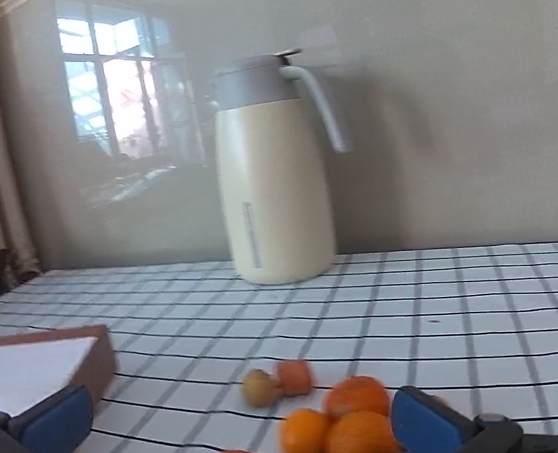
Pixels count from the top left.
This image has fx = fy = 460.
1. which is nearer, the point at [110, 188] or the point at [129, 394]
The point at [129, 394].
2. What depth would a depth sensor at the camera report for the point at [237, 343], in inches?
About 16.9 inches.
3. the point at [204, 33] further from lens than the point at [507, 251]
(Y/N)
Y.
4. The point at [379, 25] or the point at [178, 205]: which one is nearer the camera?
The point at [379, 25].
